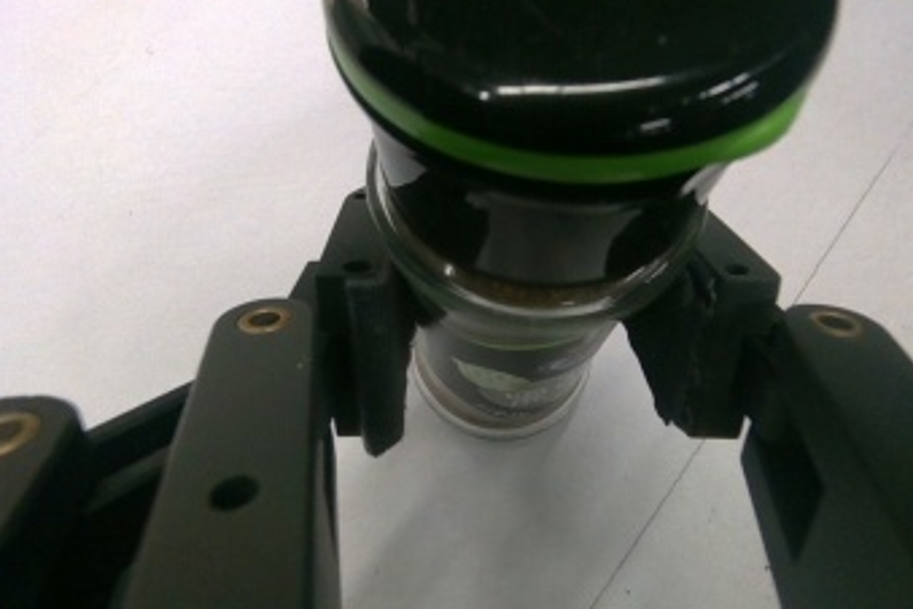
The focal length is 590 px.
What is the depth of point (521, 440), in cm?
13.5
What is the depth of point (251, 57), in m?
0.180
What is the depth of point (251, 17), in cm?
18.7
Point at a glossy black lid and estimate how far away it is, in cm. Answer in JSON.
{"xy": [631, 63], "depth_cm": 3.6}
